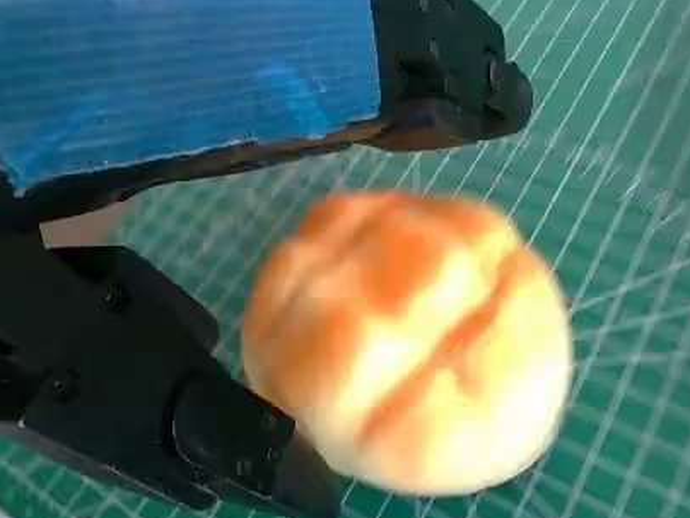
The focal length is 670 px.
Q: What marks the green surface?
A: It is marked with a grid of thin, pale lines, along with some diagonal ones.
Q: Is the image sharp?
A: No, it looks soft and somewhat blurry, especially on the bun.
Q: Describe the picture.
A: A round, golden-brown bun sits on a green mat between the black jaws of a gripper, one of which has a blue covering.
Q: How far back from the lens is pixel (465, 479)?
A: Maybe 138mm.
